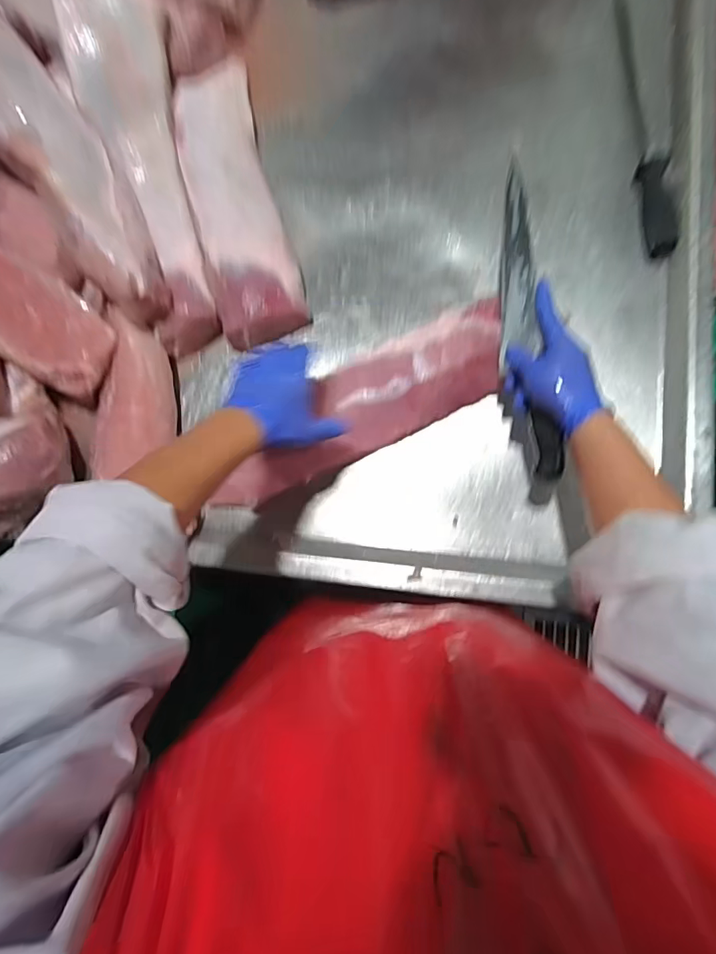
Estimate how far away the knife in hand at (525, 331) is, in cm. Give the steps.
Opposite edges: (507, 176), (554, 490)
Actual size ≈ 35.1 cm
Size in pixels = √((554 − 507)² + (490 − 176)²) = 317 px
Focal length ≈ 480 px
Depth = focal length × actual size / size in pixels = 480 × 35.1 / 317 = 53.1 cm
